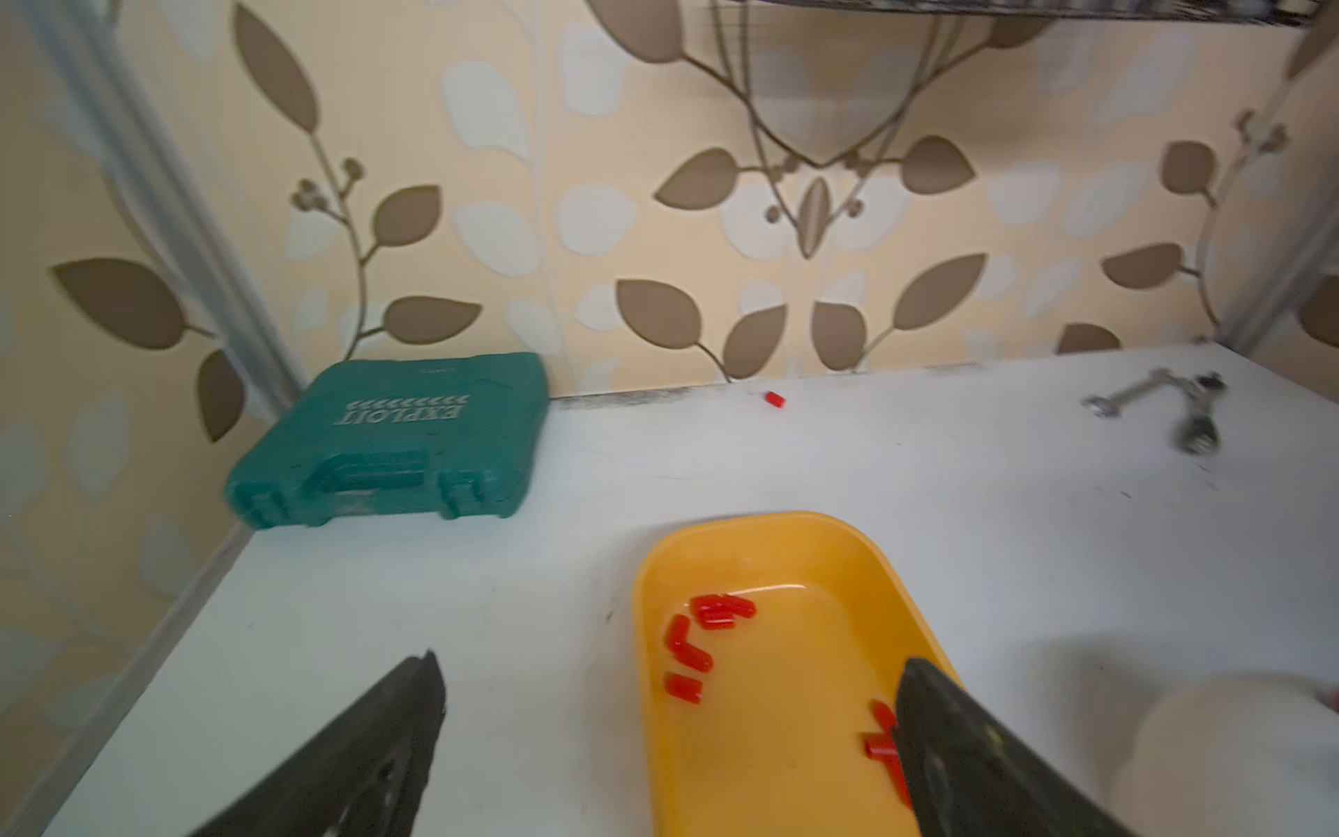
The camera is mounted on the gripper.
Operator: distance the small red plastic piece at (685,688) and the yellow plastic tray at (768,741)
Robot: Roughly 55 mm.
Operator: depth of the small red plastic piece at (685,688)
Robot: Roughly 297 mm.
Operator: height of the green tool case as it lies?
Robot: Roughly 60 mm.
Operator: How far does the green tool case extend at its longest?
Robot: Roughly 256 mm.
